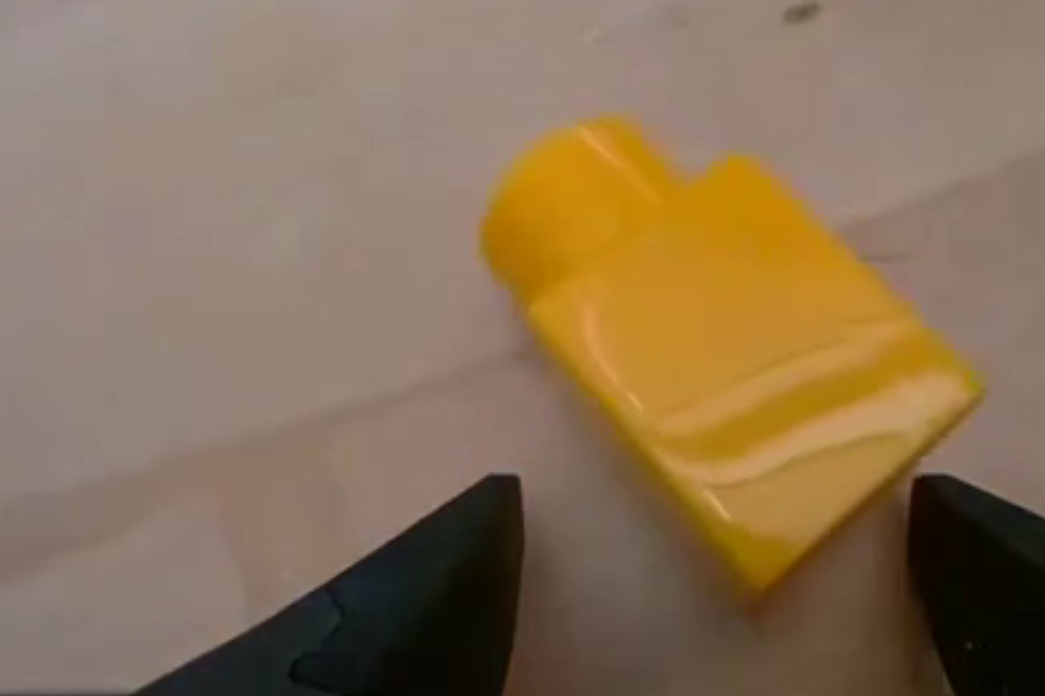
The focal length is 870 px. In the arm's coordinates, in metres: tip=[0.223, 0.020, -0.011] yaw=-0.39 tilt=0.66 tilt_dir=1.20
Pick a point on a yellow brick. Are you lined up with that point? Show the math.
Yellow brick: at (732, 374)
Going straight down, the gripper lands at: (708, 520)
Offset right in the image: about 0.001 m
Offset up in the image: about 0.011 m
Image right, in the arm's axes = (cos(yaw), sin(yaw)) = (cos(-0.39), sin(-0.39)) = (0.925, -0.380)
Image up, in the arm's axes = (-sin(yaw), cos(yaw)) = (0.380, 0.925)
Move = offset right * image right + offset up * image up = 0.001 * (0.925, -0.380) + 0.011 * (0.380, 0.925) = (0.005, 0.010) m
Goal = tip + move = (0.223, 0.020) + (0.005, 0.010) = (0.228, 0.030) m
Length of the move = sqrt(0.005^2 + 0.010^2) = 0.011 m
Lined up (within 0.02 m)? 0.011 < 0.02, so yes
